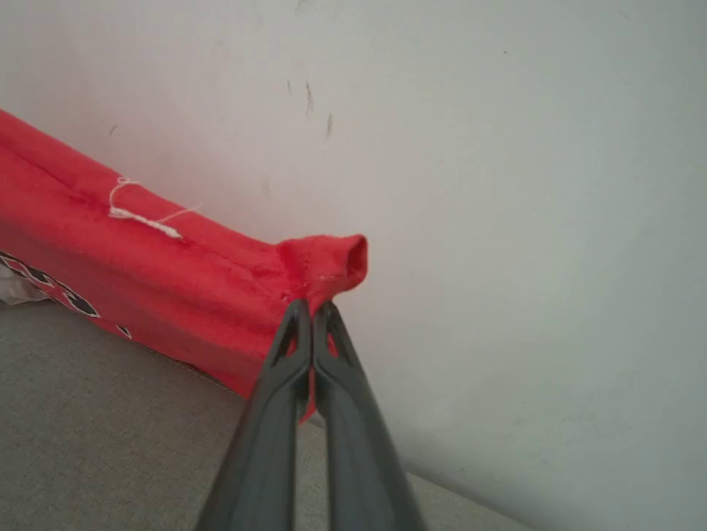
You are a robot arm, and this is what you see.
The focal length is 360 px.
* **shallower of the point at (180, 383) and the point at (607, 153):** The point at (607, 153).
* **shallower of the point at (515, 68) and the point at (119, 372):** The point at (515, 68).
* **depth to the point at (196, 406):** 26.3 centimetres.
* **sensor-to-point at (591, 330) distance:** 28.1 centimetres.
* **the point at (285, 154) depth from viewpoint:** 25.9 centimetres.
